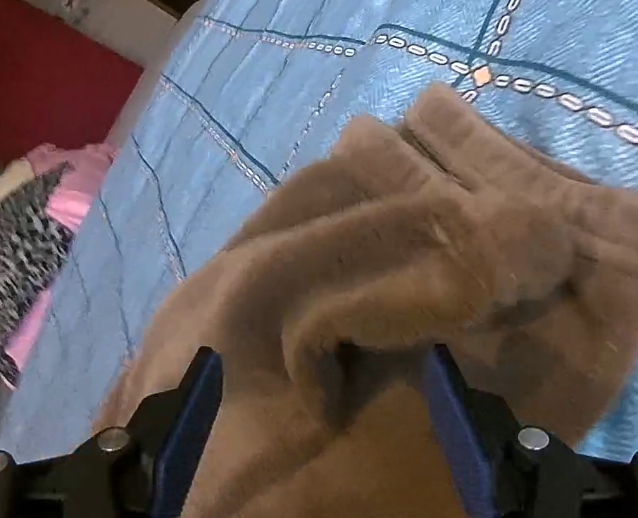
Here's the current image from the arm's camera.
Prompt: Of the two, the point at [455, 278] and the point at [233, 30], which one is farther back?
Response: the point at [233, 30]

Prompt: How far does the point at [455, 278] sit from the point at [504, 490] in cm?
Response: 7.1 centimetres

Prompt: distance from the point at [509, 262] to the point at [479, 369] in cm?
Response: 3.8 centimetres

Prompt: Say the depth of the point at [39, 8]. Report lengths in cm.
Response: 254.7 centimetres

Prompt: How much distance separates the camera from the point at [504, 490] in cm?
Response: 6.4 centimetres

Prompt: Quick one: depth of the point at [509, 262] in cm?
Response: 11.5 centimetres

